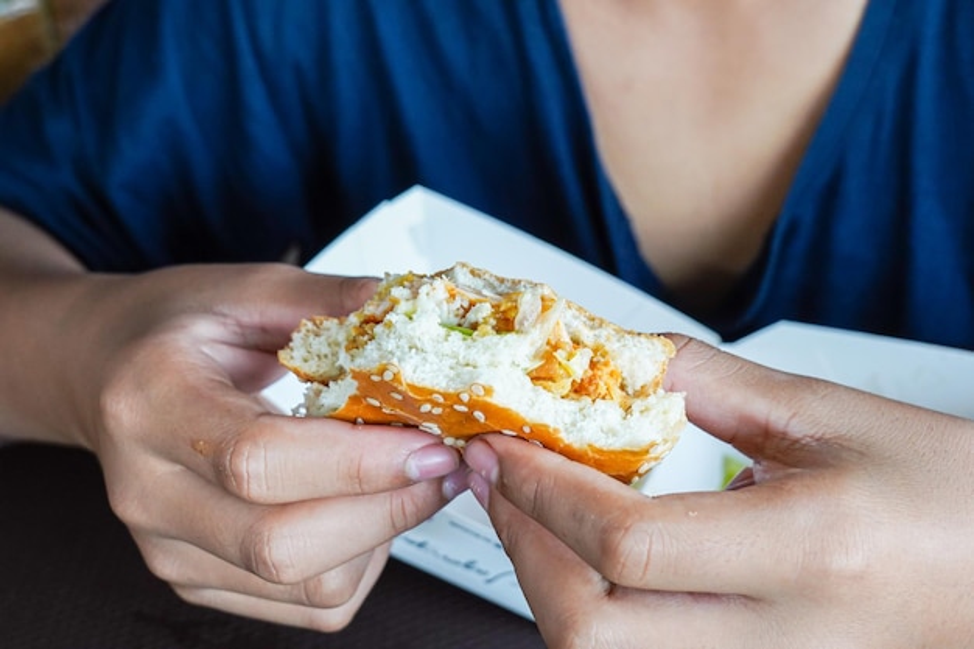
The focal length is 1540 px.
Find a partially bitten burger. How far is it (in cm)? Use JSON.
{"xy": [494, 369], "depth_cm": 35.9}
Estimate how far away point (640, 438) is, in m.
0.36
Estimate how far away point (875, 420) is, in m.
0.37
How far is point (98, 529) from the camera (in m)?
0.48
